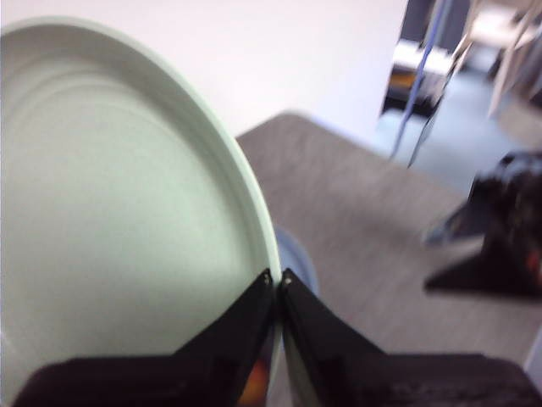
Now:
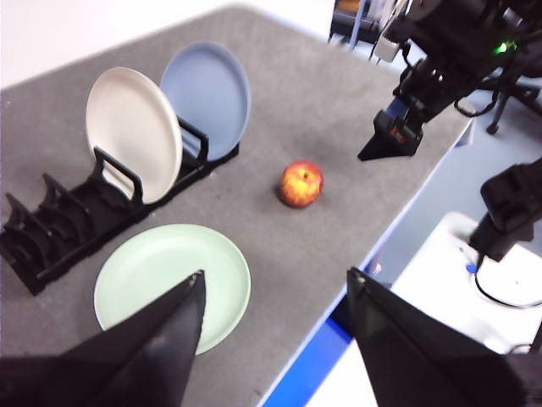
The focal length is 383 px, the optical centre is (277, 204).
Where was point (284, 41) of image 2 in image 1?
[340, 160]
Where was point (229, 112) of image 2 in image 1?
hidden
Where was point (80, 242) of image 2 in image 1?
out of view
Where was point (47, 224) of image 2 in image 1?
out of view
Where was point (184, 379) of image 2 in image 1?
on the gripper
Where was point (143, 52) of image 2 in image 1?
hidden
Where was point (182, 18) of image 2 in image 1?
[235, 132]
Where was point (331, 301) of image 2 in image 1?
out of view
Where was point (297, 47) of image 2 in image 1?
[355, 167]
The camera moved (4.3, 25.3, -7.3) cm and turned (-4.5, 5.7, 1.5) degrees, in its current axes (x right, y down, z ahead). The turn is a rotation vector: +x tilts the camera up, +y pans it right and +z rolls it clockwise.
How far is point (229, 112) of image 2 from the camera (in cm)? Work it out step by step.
In image 1: hidden, so can't triangulate
Depth by eye ~ 66.6 cm
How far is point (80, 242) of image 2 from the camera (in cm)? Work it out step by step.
In image 1: out of view, so can't triangulate
Depth by eye ~ 55.0 cm
